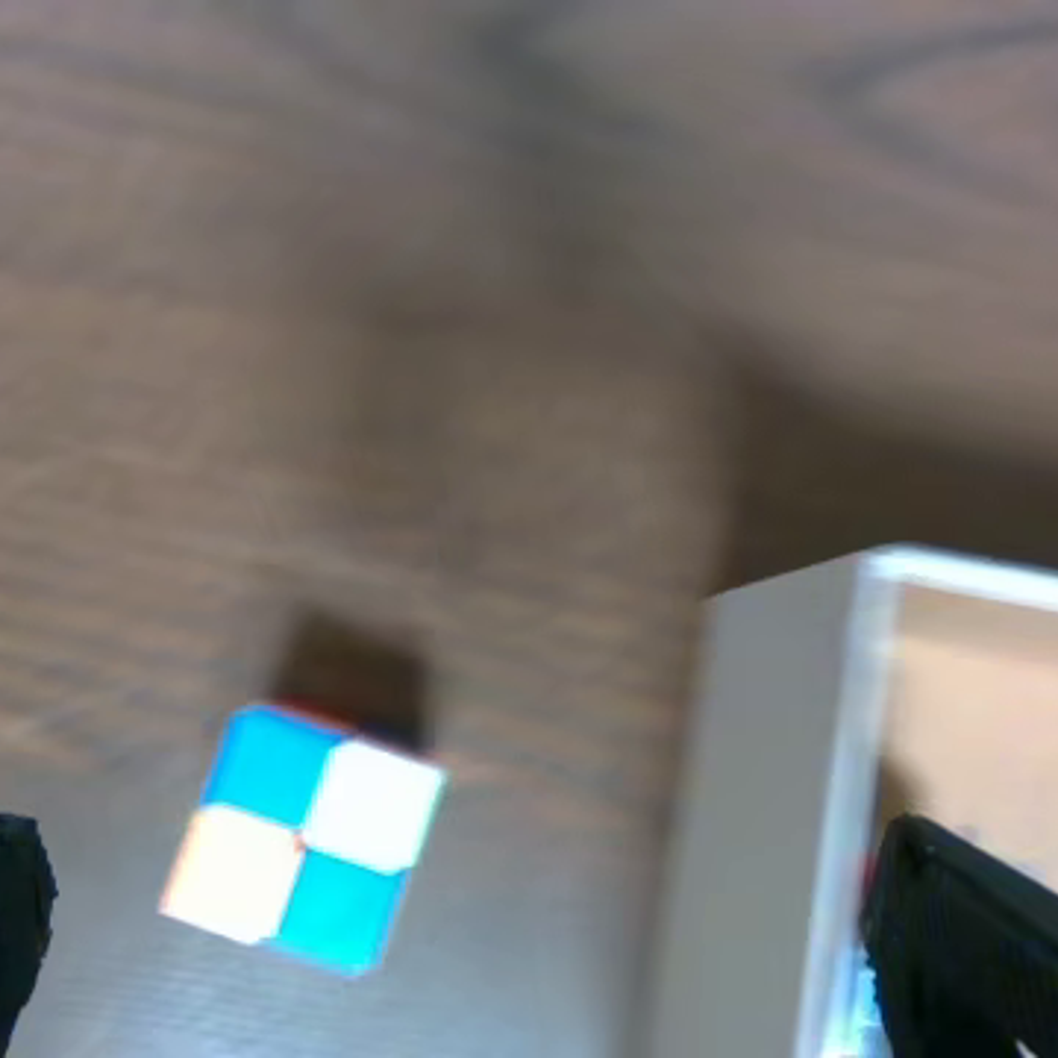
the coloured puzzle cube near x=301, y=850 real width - 2.0 inches
